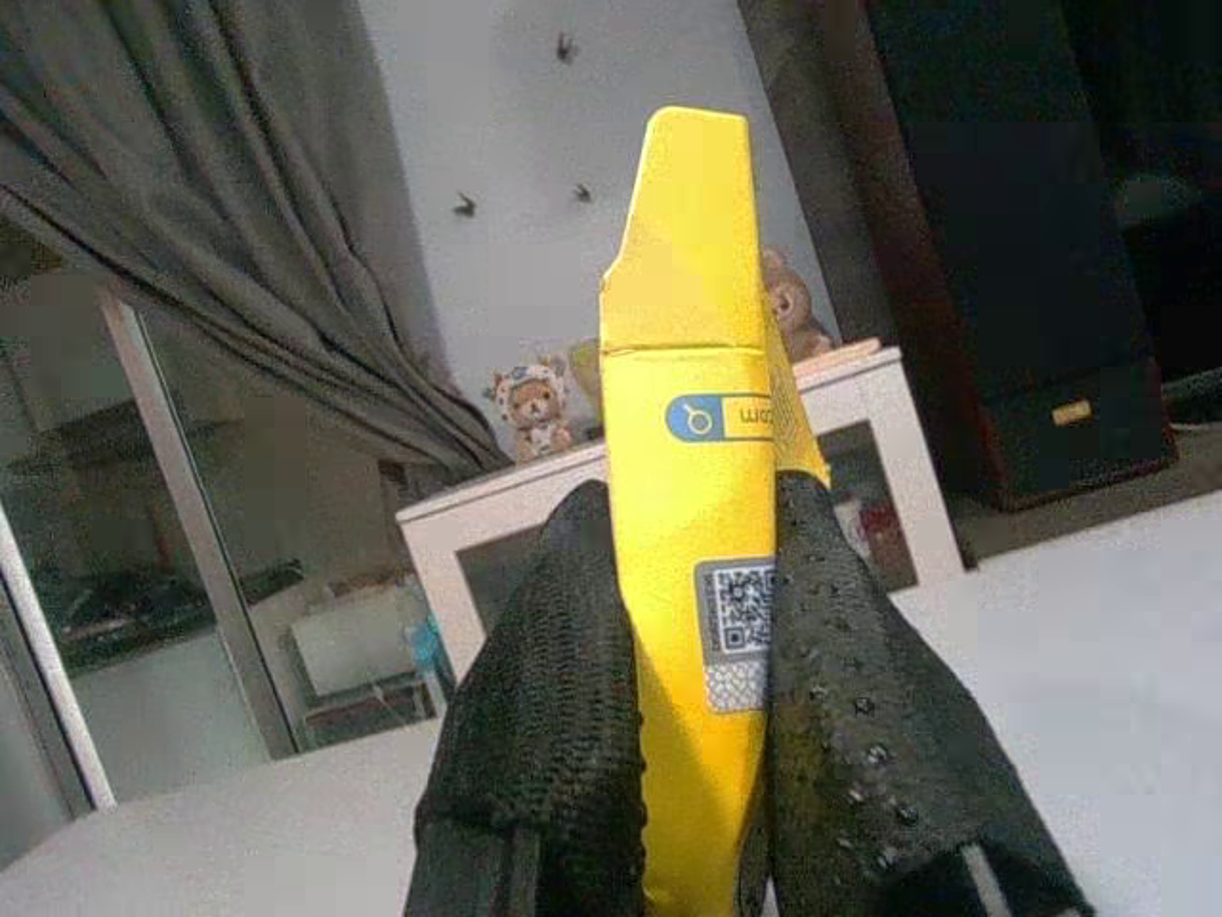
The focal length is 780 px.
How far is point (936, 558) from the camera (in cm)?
105.2
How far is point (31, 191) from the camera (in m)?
1.33
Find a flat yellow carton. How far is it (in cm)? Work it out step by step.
Location: (699, 461)
Edge pixels: (688, 108), (746, 837)
Apparent size = sqrt((746 - 688)^2 + (837 - 108)^2) = 731 px
Actual size: about 8.1 cm
Depth = focal length * actual size / apparent size = 780 * 8.1 / 731 = 8.6 cm
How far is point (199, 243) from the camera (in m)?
1.31
